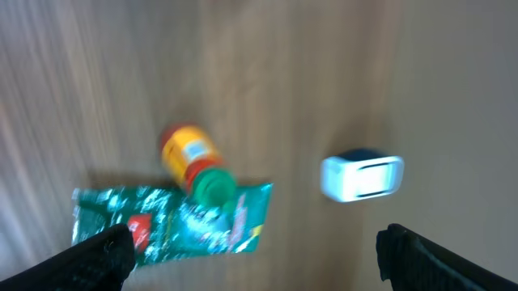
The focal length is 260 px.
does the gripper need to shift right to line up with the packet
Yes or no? no
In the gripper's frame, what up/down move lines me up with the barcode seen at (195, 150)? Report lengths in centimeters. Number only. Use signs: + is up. -6.7
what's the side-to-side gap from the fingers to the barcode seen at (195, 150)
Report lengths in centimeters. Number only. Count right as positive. -7.5
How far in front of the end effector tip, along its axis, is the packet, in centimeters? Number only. 23.2
